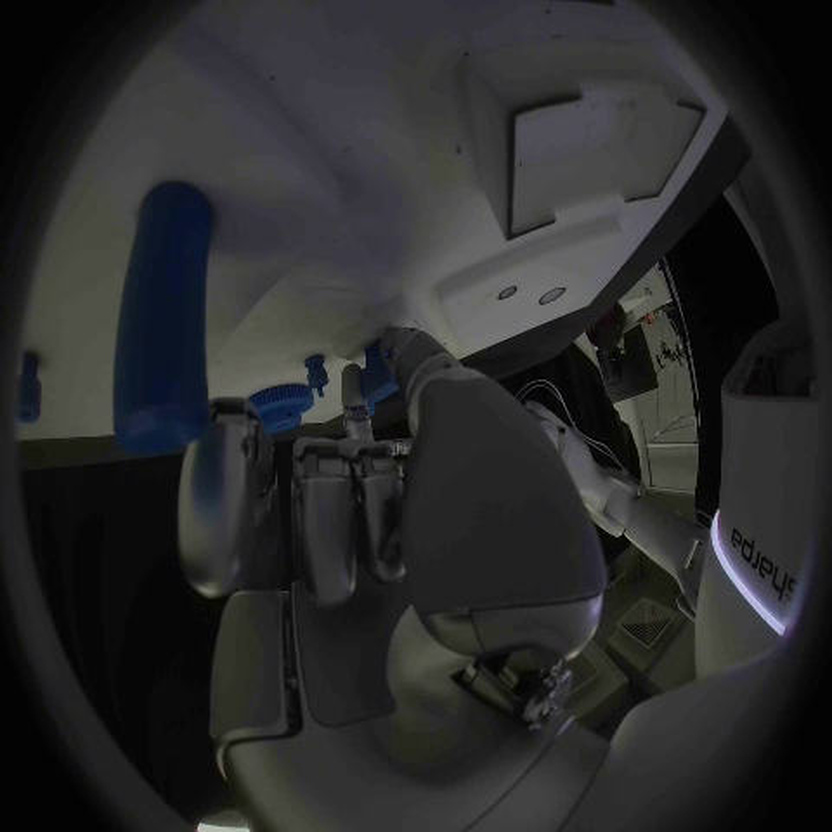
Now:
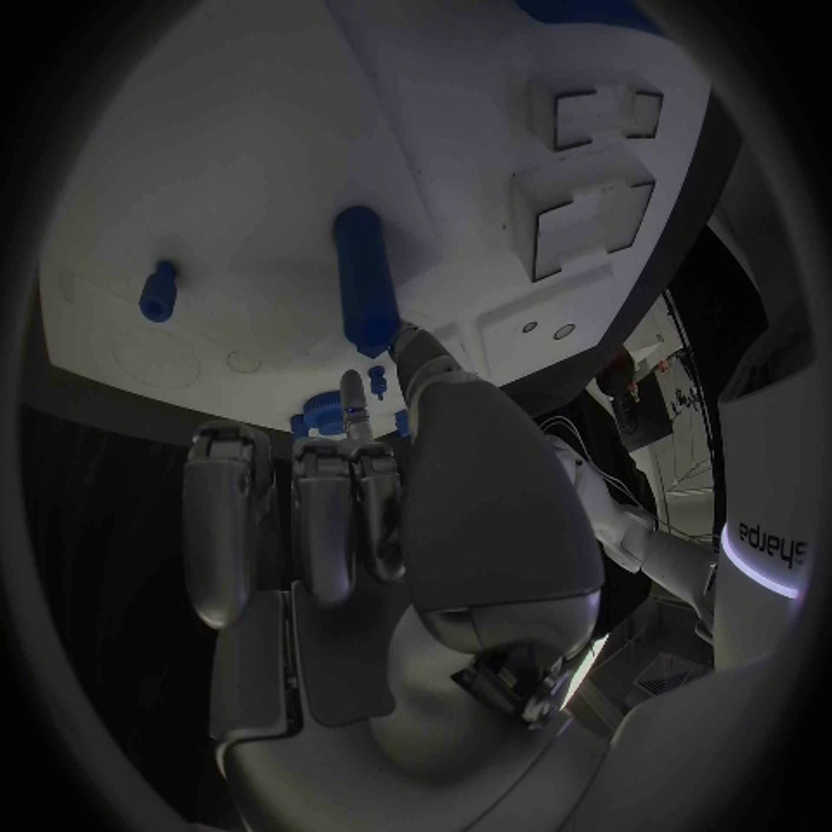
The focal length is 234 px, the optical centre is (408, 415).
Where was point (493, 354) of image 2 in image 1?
[461, 325]
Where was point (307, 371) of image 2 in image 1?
[231, 377]
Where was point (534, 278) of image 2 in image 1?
[511, 232]
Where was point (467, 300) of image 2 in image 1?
[415, 265]
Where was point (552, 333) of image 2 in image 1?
[536, 298]
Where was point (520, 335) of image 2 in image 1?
[495, 302]
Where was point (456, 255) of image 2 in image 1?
[383, 205]
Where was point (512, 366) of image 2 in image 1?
[487, 333]
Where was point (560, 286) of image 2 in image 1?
[550, 242]
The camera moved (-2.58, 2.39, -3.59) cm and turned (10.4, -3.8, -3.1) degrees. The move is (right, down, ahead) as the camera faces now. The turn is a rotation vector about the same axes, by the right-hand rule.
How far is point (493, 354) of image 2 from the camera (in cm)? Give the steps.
Match in image 1: (461, 325)
Lens distortion: too large to triangulate
Depth ≈ 20.0 cm
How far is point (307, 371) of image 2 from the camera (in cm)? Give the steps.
Match in image 1: (231, 377)
Lens distortion: too large to triangulate
Depth ≈ 16.4 cm
